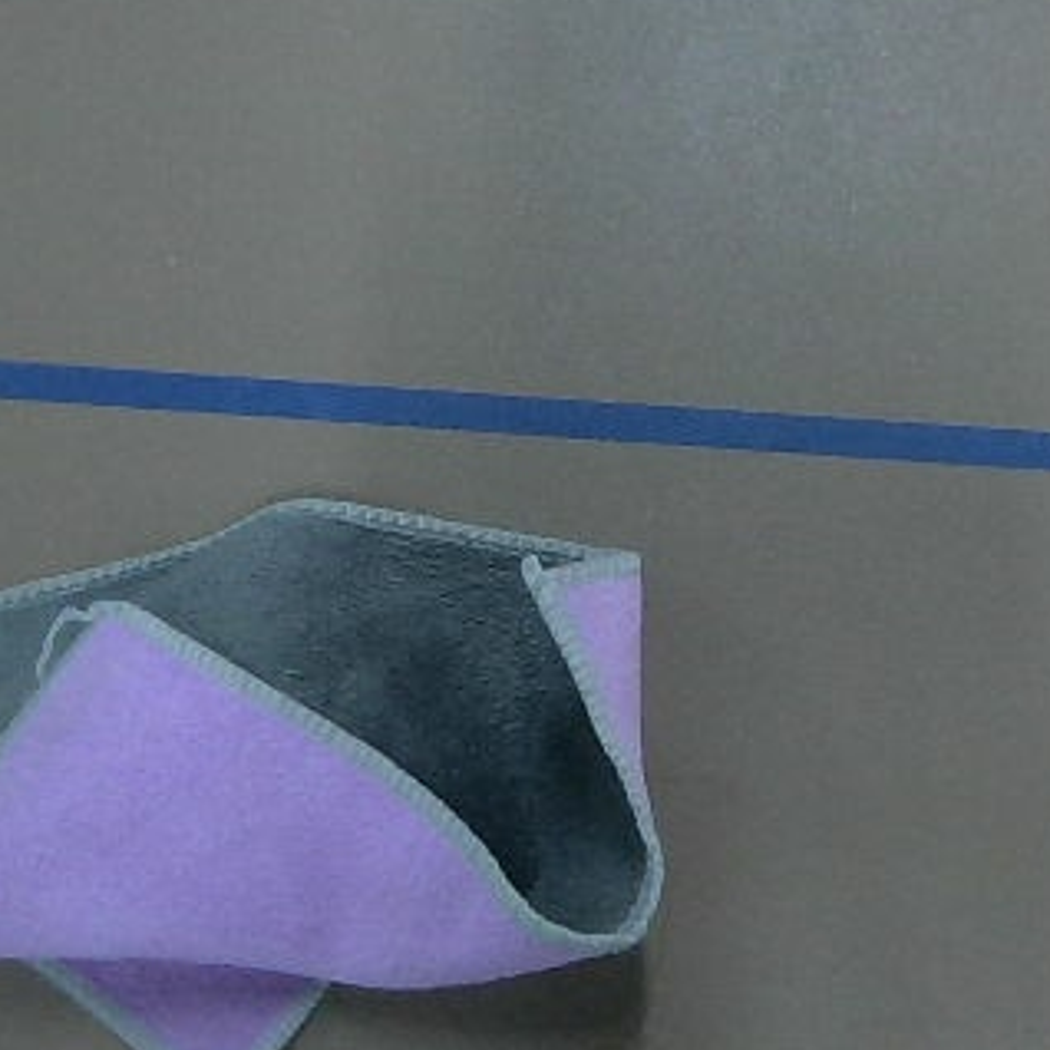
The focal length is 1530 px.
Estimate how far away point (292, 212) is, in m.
0.407
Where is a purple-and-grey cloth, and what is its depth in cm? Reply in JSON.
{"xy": [272, 761], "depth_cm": 33.7}
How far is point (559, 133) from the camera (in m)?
0.409
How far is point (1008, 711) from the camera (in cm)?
38.0
